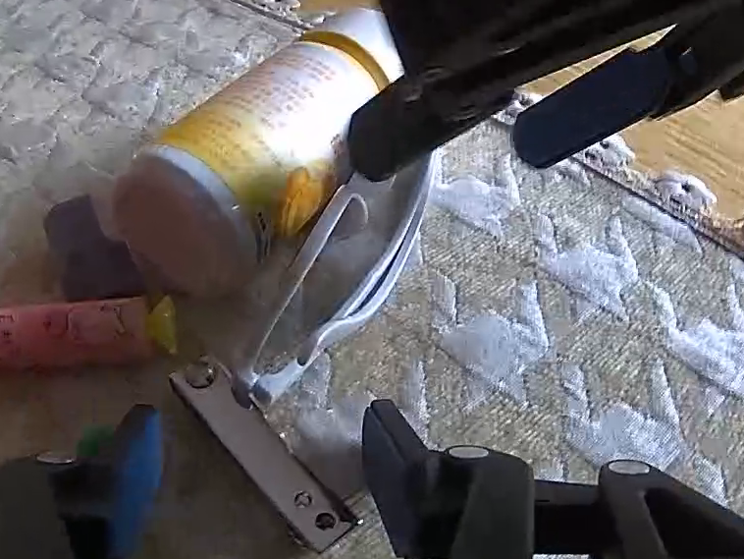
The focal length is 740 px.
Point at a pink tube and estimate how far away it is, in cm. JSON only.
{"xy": [56, 339], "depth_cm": 18.2}
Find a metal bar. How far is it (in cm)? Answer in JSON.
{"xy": [272, 457], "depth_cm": 16.3}
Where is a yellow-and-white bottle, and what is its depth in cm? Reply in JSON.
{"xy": [262, 142], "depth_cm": 18.7}
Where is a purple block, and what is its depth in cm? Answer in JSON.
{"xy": [85, 260], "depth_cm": 20.7}
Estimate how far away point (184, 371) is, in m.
0.180
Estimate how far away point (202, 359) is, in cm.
18.4
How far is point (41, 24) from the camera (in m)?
0.354
